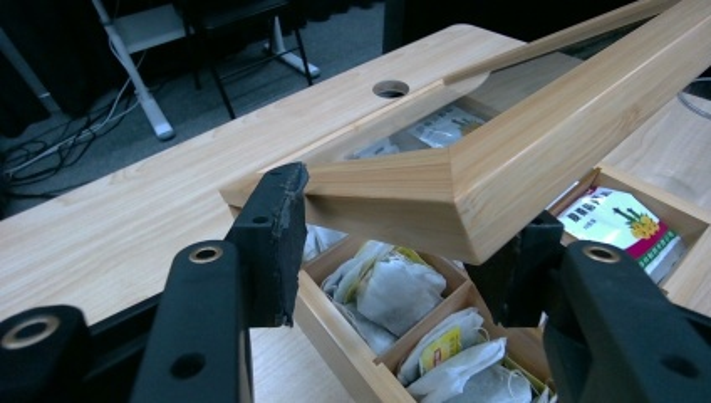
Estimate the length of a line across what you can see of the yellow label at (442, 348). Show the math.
True size ≈ 2.7 cm
Opposite edges: (419, 364), (459, 337)
Apparent size = √((459 - 419)² + (364 - 337)²) = 48 px
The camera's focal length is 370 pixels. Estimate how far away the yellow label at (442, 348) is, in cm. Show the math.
Depth = focal length × true size / apparent size = 370 × 2.7 / 48 = 20.8 cm
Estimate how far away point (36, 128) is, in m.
1.720
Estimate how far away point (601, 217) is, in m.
0.235
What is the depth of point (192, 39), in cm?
191.4
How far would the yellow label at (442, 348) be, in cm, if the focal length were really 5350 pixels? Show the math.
Depth = focal length × true size / apparent size = 5350 × 2.7 / 48 = 300.9 cm
